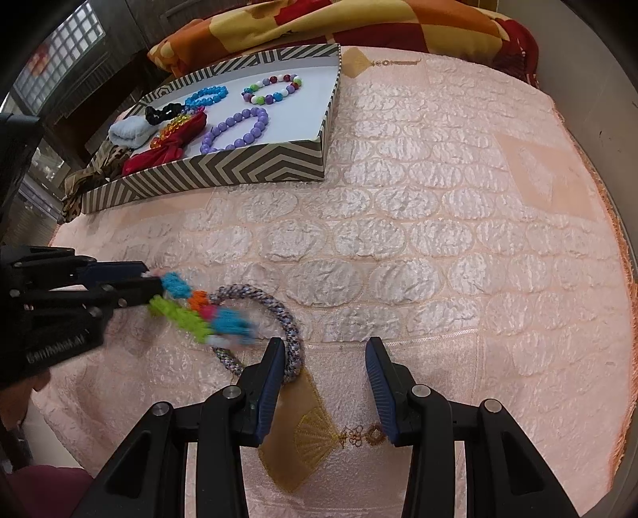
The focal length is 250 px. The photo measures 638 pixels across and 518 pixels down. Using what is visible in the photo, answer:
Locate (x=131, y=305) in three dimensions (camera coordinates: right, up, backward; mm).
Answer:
(-110, -14, -111)

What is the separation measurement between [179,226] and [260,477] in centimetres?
17.8

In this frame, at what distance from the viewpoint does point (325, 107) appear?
18.8cm

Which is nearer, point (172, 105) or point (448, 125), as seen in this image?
point (448, 125)

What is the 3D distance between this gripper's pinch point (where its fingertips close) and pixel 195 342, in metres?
0.077

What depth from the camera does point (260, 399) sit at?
7.6cm

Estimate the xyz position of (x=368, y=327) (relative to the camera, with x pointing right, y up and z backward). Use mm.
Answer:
(24, -24, -125)

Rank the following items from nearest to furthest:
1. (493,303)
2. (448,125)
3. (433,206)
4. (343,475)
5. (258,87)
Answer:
1. (343,475)
2. (493,303)
3. (433,206)
4. (448,125)
5. (258,87)

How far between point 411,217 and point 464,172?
71 millimetres

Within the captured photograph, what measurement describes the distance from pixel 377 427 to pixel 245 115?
275 millimetres

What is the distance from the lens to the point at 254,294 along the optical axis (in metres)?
0.135

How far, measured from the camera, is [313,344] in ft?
0.408

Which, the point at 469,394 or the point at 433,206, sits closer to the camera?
the point at 469,394

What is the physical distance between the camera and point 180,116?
0.217 m

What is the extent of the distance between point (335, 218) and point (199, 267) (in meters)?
0.093

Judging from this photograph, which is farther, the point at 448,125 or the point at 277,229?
the point at 448,125

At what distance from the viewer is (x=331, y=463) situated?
0.102 meters

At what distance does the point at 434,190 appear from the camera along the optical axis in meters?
0.149

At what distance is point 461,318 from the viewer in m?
0.120

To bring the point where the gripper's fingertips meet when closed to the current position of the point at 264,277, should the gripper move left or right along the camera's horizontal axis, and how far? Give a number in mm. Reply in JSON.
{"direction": "left", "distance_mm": 34}

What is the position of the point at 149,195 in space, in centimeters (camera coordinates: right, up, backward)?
(-16.0, 8.0, -17.7)

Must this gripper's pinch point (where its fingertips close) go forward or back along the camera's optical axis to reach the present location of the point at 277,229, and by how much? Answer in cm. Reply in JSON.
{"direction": "forward", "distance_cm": 2.1}

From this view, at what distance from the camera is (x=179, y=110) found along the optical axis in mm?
216

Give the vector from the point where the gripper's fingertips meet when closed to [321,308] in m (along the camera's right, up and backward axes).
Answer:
(-0.001, 0.022, -0.001)

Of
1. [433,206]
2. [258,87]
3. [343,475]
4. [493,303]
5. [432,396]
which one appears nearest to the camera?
[432,396]

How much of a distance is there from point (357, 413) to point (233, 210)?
148 millimetres

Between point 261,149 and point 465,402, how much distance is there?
7.30 inches
